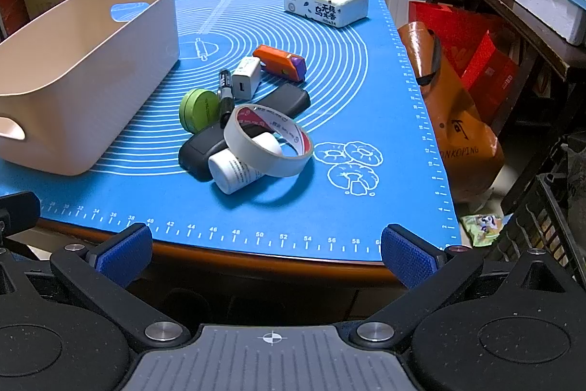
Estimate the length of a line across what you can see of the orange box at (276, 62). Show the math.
Physical span ≈ 7.4 cm
Edges: (252, 55), (306, 72)
Apparent span = √((306 - 252)² + (72 - 55)²) = 57 px
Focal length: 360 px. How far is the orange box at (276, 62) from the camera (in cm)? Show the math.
Distance = focal length · physical span / apparent span = 360 · 7.4 / 57 = 46.7 cm
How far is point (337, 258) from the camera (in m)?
0.269
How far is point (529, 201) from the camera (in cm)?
56.2
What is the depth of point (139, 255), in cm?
11.6
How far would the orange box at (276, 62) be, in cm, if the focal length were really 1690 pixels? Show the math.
Distance = focal length · physical span / apparent span = 1690 · 7.4 / 57 = 219.4 cm
